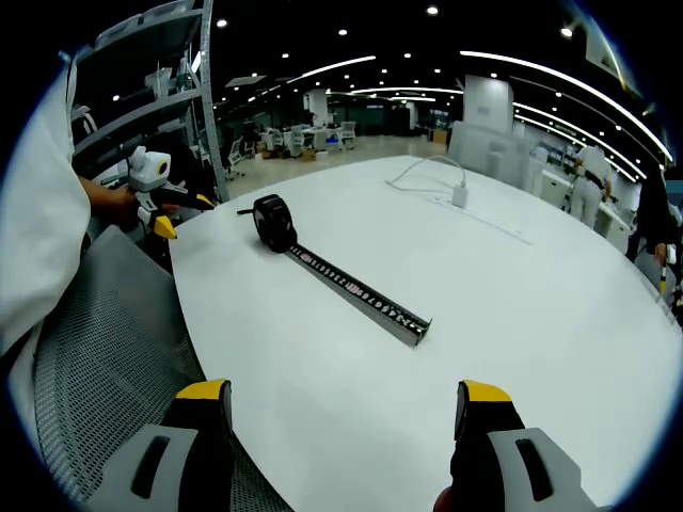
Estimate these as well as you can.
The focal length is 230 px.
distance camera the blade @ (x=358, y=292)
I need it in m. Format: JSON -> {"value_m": 0.266}
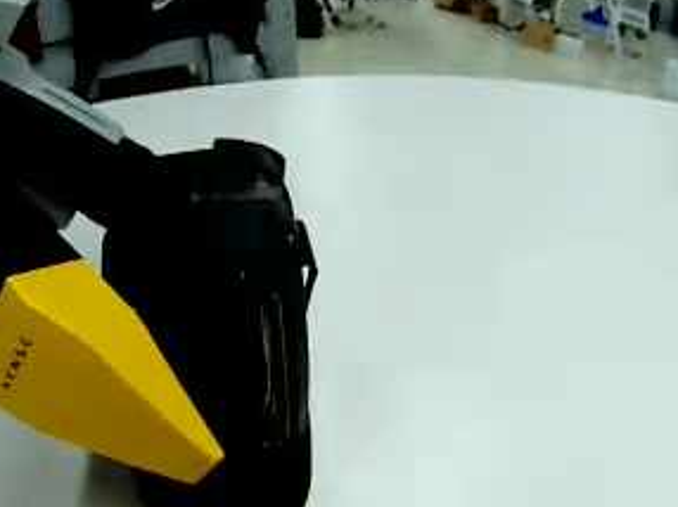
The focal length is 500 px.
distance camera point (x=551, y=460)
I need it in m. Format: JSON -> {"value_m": 0.150}
